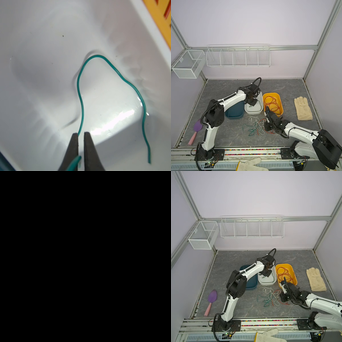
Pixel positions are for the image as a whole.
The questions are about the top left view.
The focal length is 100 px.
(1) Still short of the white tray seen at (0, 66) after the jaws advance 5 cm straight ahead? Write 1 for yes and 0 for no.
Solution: 1
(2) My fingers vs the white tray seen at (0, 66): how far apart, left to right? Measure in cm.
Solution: 10.4 cm left
